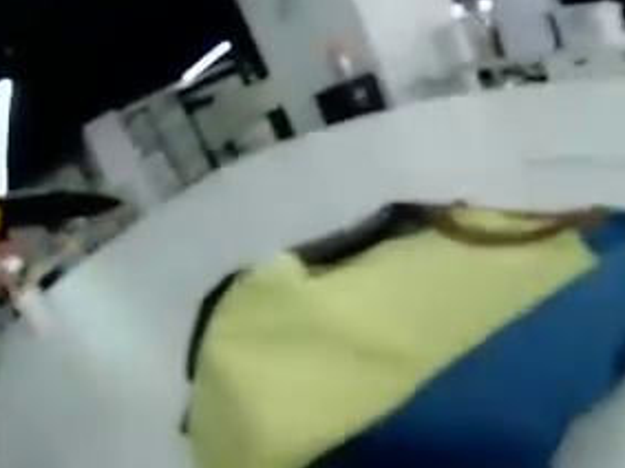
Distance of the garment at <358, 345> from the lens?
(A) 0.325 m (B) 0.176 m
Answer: (B) 0.176 m
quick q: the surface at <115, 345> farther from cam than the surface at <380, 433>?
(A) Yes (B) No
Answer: (A) Yes
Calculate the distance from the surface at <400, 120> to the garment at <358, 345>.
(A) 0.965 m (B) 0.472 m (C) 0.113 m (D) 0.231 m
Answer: (A) 0.965 m
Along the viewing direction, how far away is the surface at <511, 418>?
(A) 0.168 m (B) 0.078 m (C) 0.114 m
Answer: (C) 0.114 m
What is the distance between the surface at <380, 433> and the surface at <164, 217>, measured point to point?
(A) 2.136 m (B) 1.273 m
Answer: (B) 1.273 m
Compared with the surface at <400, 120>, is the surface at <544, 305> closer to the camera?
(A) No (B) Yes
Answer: (B) Yes
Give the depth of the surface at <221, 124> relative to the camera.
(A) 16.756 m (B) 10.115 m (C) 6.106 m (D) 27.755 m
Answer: (C) 6.106 m
